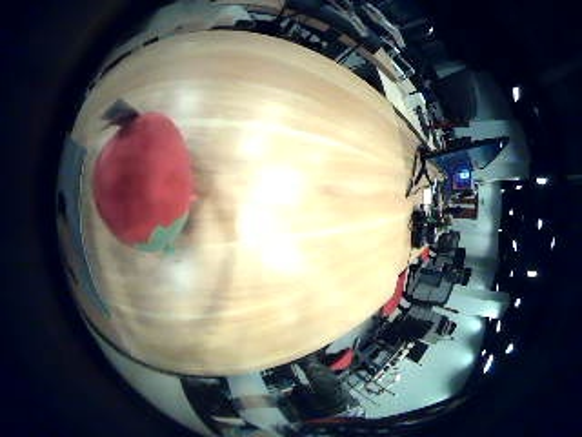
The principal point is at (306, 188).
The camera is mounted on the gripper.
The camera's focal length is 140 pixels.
### what depth is point 217,161 at
Give it in centimeters. Leave out the unit.
15.2

### Less than 8 cm from the camera: is that where point 200,248 is? Yes or no?
No

### Distance from camera: which is greater, point 208,210 or point 250,150?
point 250,150

### Assess if point 353,215 is at a larger distance from the camera than point 297,206. Yes or no?
Yes

### What's the camera depth reading for point 341,152 (centimeters)? Leave out the unit.
25.0

